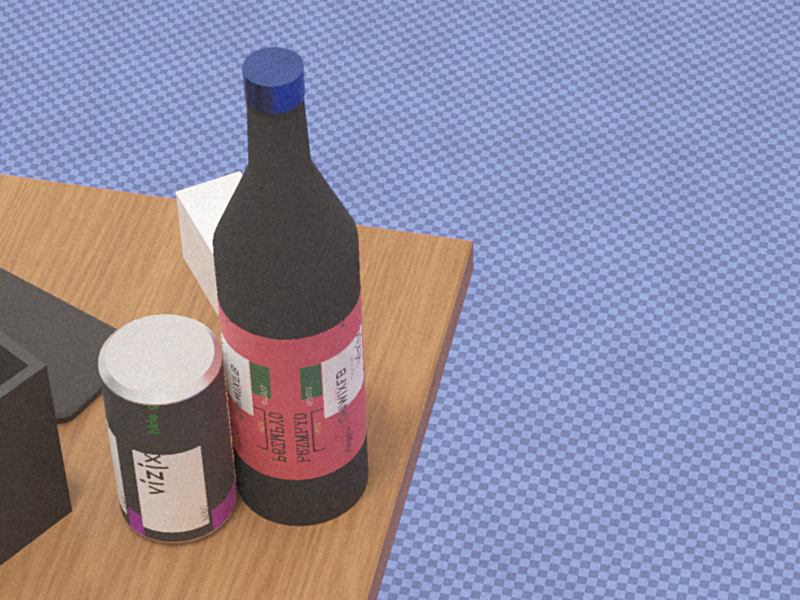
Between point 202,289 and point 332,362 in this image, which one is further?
point 202,289

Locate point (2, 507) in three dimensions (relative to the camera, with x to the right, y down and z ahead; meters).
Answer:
(-0.216, 0.113, 1.313)

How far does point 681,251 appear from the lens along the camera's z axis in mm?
2595

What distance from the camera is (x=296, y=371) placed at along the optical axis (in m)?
1.266

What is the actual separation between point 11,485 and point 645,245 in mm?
1387

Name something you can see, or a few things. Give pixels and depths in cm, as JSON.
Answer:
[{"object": "bottle", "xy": [290, 314], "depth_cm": 123.6}]

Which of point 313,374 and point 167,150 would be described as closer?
point 313,374

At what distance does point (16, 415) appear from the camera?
128.2 cm

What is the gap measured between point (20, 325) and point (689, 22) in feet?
5.131

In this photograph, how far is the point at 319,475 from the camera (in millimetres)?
1327

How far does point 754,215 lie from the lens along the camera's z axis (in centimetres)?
263.3

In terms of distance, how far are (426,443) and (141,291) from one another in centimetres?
94.7

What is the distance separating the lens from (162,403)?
1262 mm

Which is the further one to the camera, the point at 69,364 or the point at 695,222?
the point at 695,222

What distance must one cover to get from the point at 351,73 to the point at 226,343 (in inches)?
61.59

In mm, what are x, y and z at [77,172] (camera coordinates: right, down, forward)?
(-361, -143, 2703)

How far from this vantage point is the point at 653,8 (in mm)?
2893

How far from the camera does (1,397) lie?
1.265 metres
